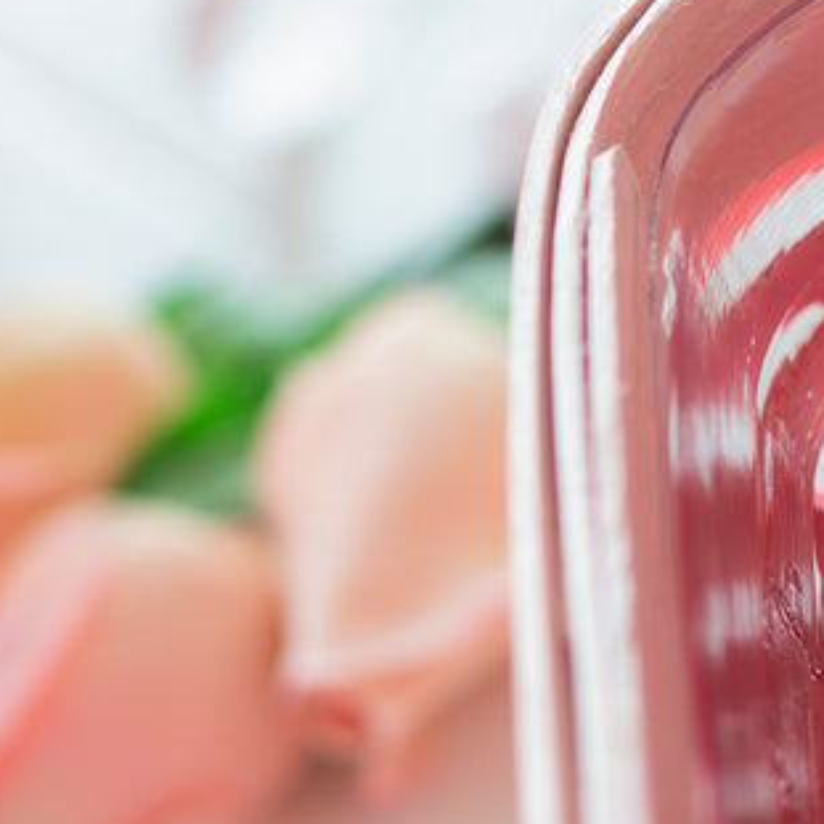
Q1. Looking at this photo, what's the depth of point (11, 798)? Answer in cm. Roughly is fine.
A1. 30 cm

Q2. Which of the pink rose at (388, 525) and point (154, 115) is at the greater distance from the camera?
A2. point (154, 115)

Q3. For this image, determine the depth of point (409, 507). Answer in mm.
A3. 317 mm

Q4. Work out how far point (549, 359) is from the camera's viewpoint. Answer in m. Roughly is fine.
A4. 0.19 m

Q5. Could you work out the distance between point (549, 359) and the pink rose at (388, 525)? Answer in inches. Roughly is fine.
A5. 5 in

